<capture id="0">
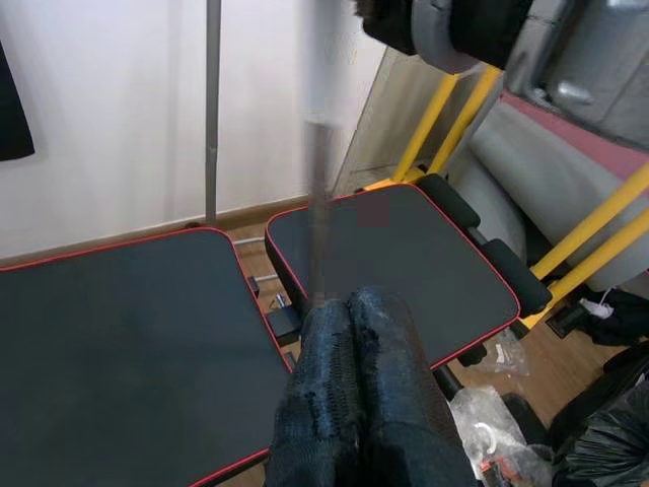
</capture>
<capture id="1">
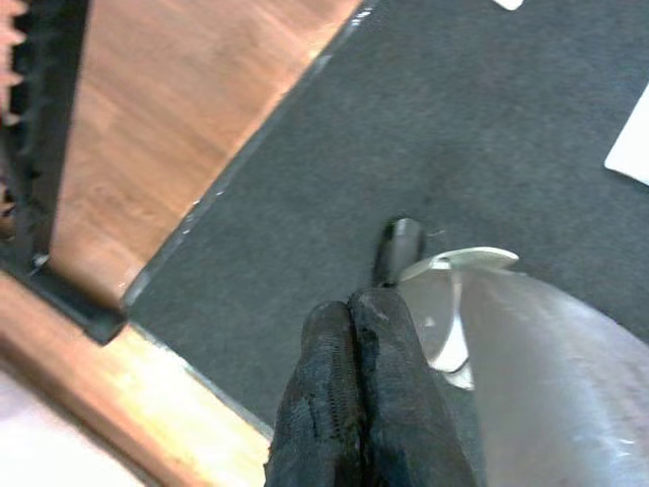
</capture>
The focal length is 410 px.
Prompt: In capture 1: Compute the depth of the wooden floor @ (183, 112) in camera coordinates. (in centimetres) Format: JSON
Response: {"answer_cm": 67.8}

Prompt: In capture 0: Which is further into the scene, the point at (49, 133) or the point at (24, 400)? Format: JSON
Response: {"answer": "point at (49, 133)"}

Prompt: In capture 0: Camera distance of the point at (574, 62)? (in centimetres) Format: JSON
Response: {"answer_cm": 12.3}

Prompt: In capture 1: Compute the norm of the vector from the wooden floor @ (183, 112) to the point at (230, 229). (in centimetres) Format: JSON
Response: {"answer_cm": 21.0}

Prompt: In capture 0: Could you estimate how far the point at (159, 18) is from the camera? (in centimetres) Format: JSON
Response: {"answer_cm": 67.1}

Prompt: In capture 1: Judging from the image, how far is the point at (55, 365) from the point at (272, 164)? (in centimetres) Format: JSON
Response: {"answer_cm": 50.8}

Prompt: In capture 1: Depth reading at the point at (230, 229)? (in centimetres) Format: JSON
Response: {"answer_cm": 68.1}

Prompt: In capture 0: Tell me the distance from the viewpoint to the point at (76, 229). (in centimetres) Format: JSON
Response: {"answer_cm": 91.6}

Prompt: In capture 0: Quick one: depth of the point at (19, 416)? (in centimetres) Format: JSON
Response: {"answer_cm": 38.3}

